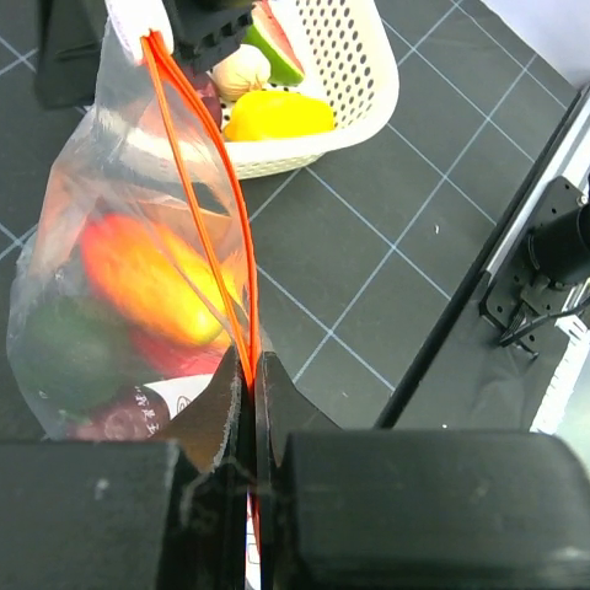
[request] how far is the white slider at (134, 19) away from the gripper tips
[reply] 9.4 cm.
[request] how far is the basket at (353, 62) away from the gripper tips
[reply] 33.9 cm.
